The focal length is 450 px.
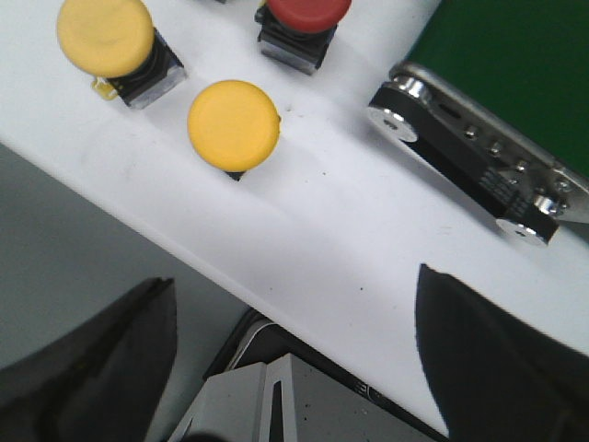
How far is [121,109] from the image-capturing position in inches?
10.05

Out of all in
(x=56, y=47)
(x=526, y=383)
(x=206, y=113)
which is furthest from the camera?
(x=56, y=47)

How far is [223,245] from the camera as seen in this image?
0.260 meters

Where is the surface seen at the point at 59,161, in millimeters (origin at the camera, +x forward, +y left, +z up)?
(253, 131, 22)

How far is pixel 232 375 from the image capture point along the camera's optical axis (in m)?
0.860

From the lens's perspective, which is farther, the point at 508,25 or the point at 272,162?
the point at 272,162

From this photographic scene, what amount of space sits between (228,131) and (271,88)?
8.6 cm

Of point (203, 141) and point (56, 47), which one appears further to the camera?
point (56, 47)

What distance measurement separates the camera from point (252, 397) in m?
0.775

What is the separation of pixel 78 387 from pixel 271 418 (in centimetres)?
71.4

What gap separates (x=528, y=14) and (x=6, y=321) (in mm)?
1135

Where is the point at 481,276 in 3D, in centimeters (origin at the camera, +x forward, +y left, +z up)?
(27.3, -11.2, -4.6)

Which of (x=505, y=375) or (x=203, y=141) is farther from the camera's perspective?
(x=203, y=141)

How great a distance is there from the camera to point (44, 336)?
3.286 ft

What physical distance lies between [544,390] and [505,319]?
21 millimetres

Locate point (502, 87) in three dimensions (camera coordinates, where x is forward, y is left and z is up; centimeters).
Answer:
(20.2, -9.2, 5.0)

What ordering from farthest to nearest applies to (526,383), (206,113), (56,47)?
(56,47) → (206,113) → (526,383)

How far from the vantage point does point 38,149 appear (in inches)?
9.93

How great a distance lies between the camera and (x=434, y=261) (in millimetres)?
271

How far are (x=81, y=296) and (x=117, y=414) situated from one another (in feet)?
3.422

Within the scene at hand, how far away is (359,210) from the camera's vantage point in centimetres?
26.7

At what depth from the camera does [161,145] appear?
0.257m

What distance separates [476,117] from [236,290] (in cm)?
15.7
